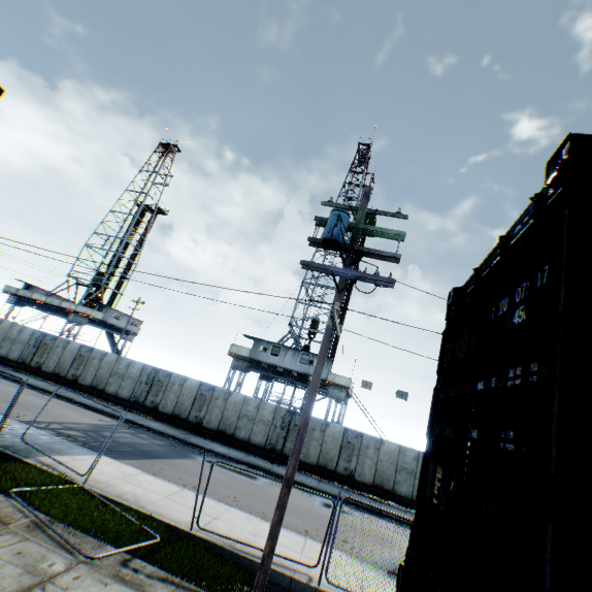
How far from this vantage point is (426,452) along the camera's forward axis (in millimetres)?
3571

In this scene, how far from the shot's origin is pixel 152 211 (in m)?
54.0

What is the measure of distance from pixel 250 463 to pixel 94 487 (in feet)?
34.6

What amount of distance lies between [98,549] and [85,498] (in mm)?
2605

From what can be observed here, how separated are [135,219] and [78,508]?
4507 cm

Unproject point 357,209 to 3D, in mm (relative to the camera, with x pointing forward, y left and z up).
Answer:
(8709, -1658, 2296)

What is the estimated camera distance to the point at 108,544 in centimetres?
797

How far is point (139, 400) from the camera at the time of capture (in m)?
25.2

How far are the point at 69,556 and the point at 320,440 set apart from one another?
17.0 m

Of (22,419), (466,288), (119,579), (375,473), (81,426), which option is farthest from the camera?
(375,473)

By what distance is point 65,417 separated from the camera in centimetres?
1854

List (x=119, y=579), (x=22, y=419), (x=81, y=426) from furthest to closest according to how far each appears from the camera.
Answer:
(x=81, y=426)
(x=22, y=419)
(x=119, y=579)

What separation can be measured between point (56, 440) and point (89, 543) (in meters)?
7.82

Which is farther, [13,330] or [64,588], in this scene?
[13,330]

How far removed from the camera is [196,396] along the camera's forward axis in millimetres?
24609

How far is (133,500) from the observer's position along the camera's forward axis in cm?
1036

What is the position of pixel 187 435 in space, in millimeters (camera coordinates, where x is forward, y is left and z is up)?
(22108, 7082, -9177)

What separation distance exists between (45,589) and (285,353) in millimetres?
22488

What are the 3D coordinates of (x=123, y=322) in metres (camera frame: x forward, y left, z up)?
(43.82, 22.29, -3.40)

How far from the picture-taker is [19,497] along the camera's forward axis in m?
8.47

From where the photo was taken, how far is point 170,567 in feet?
25.2

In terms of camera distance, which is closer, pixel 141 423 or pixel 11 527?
pixel 11 527

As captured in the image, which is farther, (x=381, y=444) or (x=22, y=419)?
(x=381, y=444)
